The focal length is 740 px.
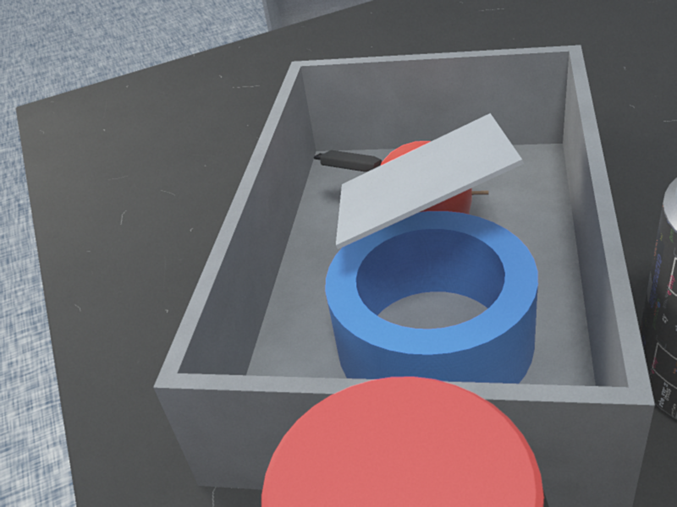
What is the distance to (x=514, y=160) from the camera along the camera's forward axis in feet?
1.124

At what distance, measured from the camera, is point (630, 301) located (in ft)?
1.041

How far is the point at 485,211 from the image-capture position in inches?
19.39

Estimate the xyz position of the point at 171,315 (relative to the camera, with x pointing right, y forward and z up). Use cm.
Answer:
(-10.3, 46.1, -3.8)

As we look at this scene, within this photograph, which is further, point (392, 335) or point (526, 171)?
point (526, 171)

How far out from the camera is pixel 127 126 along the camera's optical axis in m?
0.656

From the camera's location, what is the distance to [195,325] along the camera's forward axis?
0.342 m

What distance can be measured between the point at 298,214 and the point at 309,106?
89mm

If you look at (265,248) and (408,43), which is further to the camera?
(408,43)

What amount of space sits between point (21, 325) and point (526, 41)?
1417 millimetres

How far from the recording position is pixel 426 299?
0.437 meters

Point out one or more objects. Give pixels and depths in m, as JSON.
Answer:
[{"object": "tile", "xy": [424, 178], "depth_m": 0.383}, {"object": "plug", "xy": [349, 160], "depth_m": 0.467}]

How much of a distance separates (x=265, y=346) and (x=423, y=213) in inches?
4.64

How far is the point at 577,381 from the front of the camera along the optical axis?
378 mm

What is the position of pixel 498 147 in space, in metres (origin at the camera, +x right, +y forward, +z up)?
(0.079, 0.370, 0.053)

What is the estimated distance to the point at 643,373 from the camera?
0.288 meters

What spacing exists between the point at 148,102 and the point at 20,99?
7.252 ft

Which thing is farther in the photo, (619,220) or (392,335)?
(619,220)
